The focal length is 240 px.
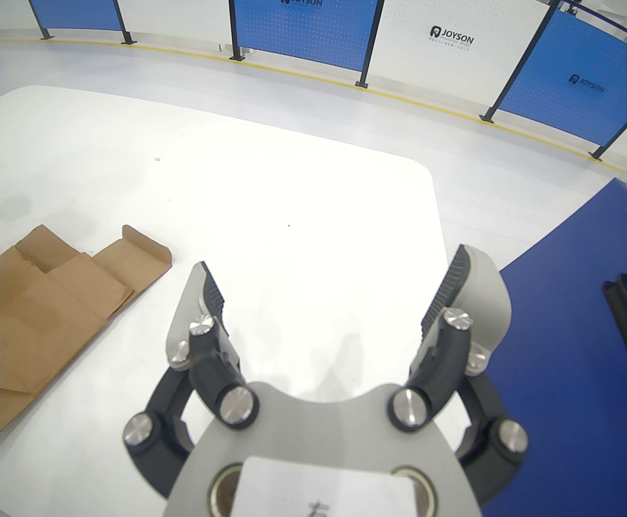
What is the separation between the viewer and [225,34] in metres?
2.614

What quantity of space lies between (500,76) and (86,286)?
331.6 cm

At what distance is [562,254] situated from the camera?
311 mm

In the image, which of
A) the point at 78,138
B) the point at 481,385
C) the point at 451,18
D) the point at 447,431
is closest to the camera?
the point at 481,385

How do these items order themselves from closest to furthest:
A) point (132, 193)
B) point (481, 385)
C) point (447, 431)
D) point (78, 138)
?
point (481, 385) < point (447, 431) < point (132, 193) < point (78, 138)

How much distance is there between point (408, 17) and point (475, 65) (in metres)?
0.802

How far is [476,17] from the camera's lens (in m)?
1.938

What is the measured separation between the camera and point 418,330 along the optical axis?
26.8 centimetres

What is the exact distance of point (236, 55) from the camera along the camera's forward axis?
2.769m

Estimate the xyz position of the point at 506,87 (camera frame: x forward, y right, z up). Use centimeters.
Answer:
(226.5, 186.0, 162.9)

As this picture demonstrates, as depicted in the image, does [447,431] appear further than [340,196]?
No

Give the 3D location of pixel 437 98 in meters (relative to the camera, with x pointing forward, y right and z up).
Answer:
(2.566, 1.291, 1.680)

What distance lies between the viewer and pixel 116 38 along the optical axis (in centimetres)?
282.4

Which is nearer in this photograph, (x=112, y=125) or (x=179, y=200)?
(x=179, y=200)

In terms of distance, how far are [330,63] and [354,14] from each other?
1.652ft

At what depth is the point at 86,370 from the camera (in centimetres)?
19.3

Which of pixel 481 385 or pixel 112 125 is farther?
pixel 112 125

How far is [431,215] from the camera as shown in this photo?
39.5cm

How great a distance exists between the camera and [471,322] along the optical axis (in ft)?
0.237

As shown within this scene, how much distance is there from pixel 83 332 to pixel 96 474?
120 mm

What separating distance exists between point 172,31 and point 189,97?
1.570 meters

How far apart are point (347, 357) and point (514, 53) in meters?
3.154

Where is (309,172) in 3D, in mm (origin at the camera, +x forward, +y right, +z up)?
(416, -18, 137)
